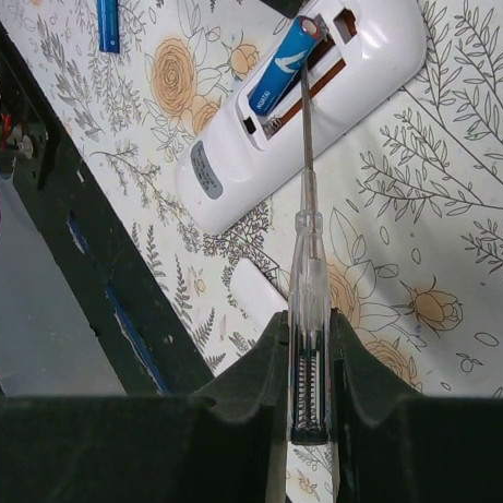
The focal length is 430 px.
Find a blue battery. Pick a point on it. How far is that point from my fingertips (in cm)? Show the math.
Where the fingertips would meet: pixel (312, 321), depth ≈ 14.9 cm
Blue battery: pixel (302, 37), depth ≈ 14.3 cm
Ahead = object depth − fingertip depth = 14.3 − 14.9 = -0.6 cm
Right of the fingertips ≈ -0.3 cm
Down from the fingertips ≈ -9.6 cm
Straight-line distance = √(ahead² + right² + down²) = √((-0.6)² + (-0.3)² + (-9.6)²) = 9.6 cm
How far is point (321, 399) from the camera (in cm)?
11.1
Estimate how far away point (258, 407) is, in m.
0.070
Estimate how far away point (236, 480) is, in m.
0.056
